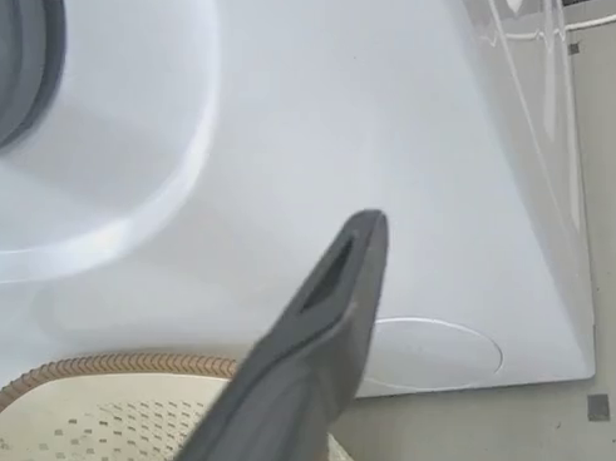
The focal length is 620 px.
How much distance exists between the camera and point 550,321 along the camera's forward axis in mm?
356

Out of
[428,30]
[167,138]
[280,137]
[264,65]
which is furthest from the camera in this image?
[167,138]

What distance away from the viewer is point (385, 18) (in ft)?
0.713

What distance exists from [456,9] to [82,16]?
6.26 inches

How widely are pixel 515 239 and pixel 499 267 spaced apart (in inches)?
1.01

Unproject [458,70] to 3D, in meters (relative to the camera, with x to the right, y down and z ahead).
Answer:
(0.055, -0.061, 0.227)

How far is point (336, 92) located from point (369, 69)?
1.9cm

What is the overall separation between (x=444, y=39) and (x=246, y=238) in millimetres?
168

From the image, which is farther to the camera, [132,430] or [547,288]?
[132,430]

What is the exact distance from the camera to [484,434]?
1.510 feet

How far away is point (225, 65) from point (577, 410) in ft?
1.155

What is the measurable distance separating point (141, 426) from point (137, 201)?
0.786 ft

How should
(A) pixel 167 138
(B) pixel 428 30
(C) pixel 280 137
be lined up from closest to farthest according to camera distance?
1. (B) pixel 428 30
2. (C) pixel 280 137
3. (A) pixel 167 138

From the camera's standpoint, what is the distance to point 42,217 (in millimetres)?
407

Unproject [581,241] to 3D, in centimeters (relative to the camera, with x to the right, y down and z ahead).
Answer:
(20.6, 1.0, 44.3)

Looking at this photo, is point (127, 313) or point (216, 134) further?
point (127, 313)

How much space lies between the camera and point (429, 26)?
0.215 m

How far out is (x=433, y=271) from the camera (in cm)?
33.7

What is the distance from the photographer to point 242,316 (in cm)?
41.7

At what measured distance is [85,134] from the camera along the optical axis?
341mm

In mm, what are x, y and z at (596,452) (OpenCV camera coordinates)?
(199, 160, 409)

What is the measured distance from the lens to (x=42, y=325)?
0.482 meters

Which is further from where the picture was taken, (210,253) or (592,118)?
(592,118)
